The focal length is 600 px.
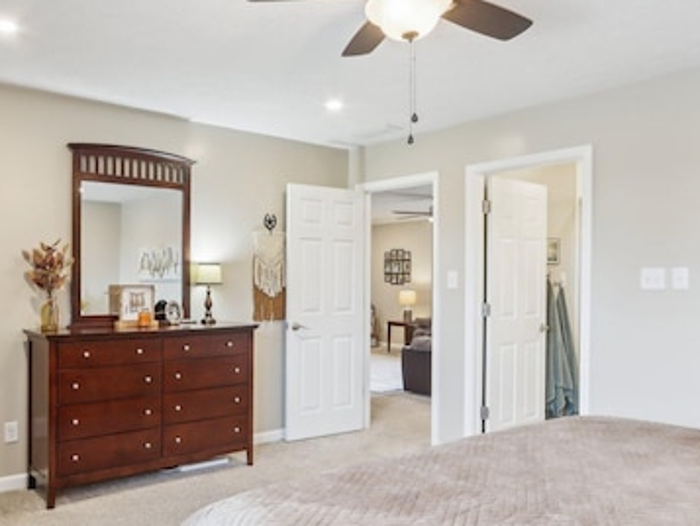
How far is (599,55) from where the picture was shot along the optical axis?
3274 millimetres

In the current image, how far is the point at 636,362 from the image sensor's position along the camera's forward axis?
3653 mm

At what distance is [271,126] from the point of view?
4.50 metres

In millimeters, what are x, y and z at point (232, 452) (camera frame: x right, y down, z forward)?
(-794, 1267, 3921)

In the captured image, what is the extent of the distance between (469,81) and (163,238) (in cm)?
219

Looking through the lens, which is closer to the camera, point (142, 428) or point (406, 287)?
point (142, 428)

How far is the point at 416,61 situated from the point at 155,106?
5.68 feet

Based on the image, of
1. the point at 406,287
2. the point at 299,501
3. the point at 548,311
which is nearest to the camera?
the point at 299,501

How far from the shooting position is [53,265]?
11.3 feet

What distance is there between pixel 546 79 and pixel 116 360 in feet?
9.58

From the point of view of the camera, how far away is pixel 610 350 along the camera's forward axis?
374cm

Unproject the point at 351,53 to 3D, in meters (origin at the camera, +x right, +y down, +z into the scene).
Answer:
(-0.01, -0.83, 2.48)

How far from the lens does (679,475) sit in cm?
179

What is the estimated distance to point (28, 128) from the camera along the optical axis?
3.46 meters

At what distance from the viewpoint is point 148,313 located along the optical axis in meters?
3.72

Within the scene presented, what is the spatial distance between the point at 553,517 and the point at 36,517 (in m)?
2.71

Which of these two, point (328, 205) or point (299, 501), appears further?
point (328, 205)

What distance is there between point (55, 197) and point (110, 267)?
0.55 metres

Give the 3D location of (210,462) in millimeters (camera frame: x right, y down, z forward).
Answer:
(-958, 1362, 3986)

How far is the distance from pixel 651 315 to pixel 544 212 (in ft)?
5.39

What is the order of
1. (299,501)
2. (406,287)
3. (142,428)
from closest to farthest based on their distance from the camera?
(299,501), (142,428), (406,287)

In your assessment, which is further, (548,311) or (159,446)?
(548,311)

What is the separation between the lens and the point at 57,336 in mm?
3093
